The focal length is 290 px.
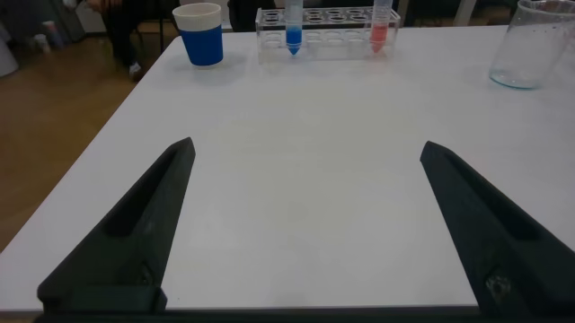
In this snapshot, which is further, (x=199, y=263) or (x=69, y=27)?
(x=69, y=27)

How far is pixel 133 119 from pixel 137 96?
0.07 metres

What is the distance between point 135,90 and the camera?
0.46 meters

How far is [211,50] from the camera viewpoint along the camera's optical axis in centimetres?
48.7

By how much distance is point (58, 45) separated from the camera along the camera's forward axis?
2.56 metres

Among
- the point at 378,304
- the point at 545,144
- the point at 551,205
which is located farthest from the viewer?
the point at 545,144

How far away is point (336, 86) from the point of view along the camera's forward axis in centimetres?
44.9

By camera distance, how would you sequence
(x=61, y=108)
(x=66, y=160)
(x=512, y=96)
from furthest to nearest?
(x=61, y=108) → (x=66, y=160) → (x=512, y=96)

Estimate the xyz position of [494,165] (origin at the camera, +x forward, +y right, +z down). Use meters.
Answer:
(0.313, 0.231, 0.005)

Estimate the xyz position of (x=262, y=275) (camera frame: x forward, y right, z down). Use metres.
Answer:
(0.230, -0.015, 0.092)

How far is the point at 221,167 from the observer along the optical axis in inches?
12.74

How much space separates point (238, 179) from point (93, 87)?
2.18m

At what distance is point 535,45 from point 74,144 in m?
1.84

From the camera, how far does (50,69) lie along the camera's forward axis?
7.346 ft

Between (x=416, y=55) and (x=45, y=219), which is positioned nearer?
(x=45, y=219)

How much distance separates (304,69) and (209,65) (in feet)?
0.55

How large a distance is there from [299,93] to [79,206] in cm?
30.9

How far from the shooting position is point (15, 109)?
1.81 meters

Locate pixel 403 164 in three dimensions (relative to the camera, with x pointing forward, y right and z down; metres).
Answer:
(0.318, 0.134, 0.004)

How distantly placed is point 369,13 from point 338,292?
48.1 centimetres

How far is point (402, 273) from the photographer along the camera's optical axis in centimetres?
22.8

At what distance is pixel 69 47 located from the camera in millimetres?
2587
